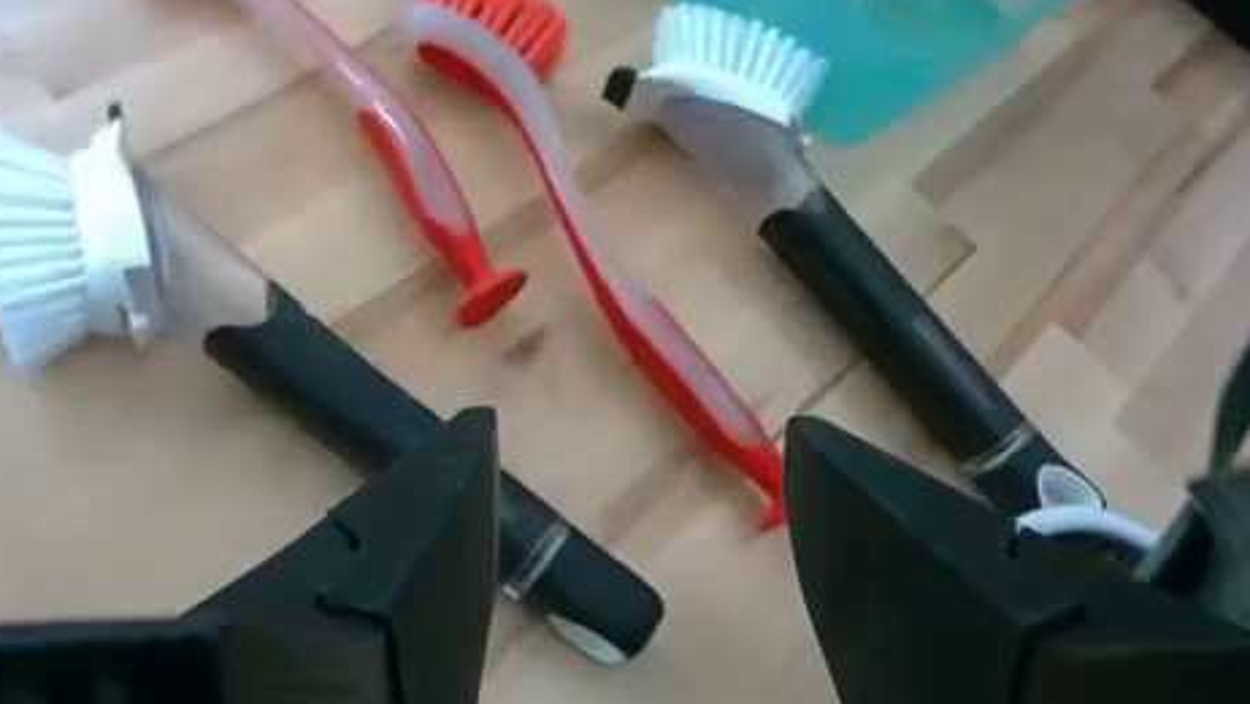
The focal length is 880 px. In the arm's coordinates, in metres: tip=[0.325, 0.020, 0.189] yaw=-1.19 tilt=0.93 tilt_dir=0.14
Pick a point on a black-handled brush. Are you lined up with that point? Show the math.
Black-handled brush: at (282, 328)
Going straight down, the gripper lands at: (410, 674)
Offset right in the image ≈ -0.056 m
Offset up in the image ≈ 0.099 m
Image right, in the arm's axes = (cos(yaw), sin(yaw)) = (cos(-1.19), sin(-1.19)) = (0.372, -0.928)
Image up, in the arm's axes = (-sin(yaw), cos(yaw)) = (0.928, 0.372)
Move = offset right * image right + offset up * image up = -0.056 * (0.372, -0.928) + 0.099 * (0.928, 0.372) = (0.071, 0.089) m
New position = tip + move = (0.325, 0.020) + (0.071, 0.089) = (0.396, 0.109) m
Length of the move = sqrt(0.071^2 + 0.089^2) = 0.114 m
Lined up (within 0.02 m)? 0.114 >= 0.02, so no
